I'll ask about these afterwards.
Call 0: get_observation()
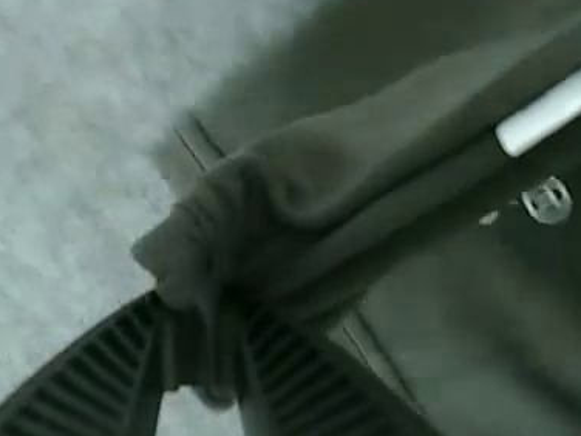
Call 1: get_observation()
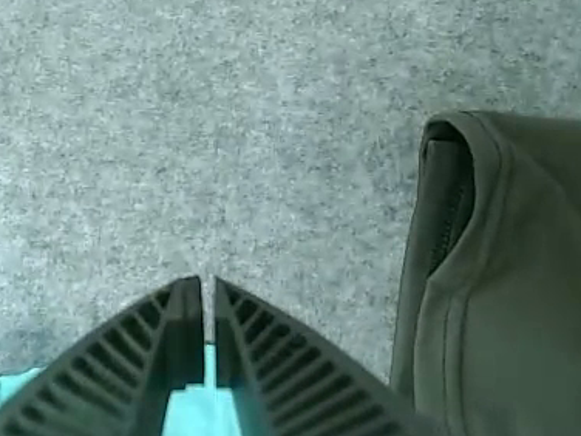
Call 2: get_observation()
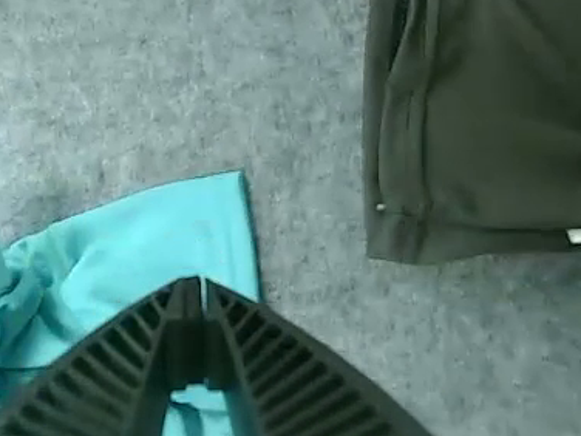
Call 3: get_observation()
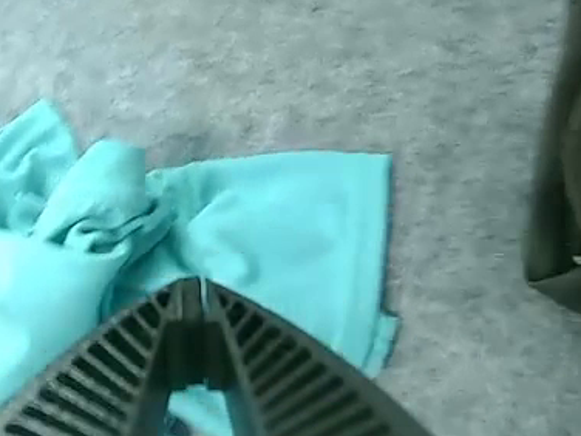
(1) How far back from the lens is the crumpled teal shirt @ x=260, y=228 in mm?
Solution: 326
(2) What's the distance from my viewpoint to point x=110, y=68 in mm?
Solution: 369
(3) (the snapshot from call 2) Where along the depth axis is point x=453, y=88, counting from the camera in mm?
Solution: 318
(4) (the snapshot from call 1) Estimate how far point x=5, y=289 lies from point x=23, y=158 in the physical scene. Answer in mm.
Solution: 62
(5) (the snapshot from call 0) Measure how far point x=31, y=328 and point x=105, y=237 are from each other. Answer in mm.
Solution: 47
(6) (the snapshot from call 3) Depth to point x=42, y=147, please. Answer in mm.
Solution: 361
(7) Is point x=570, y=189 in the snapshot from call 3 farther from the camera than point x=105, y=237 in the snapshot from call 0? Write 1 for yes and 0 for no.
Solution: 1
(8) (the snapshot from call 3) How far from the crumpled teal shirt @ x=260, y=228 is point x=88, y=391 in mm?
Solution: 228
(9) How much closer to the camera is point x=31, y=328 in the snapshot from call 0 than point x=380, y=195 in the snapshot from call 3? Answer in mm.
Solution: 65
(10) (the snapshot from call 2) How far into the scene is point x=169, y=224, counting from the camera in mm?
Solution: 326
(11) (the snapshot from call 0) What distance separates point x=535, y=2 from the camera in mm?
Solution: 209
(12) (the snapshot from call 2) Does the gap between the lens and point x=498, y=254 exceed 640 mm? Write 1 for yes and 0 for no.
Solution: 0
